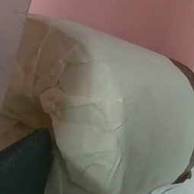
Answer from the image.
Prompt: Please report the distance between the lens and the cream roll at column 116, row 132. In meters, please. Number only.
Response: 0.123

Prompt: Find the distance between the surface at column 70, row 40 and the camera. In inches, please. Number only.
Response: 5.2

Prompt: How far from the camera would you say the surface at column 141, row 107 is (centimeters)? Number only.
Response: 13.4

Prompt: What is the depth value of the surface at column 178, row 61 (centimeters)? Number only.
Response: 23.0

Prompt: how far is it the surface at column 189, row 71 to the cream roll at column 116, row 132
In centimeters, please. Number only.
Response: 10.5

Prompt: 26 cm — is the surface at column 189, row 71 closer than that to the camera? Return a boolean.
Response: True

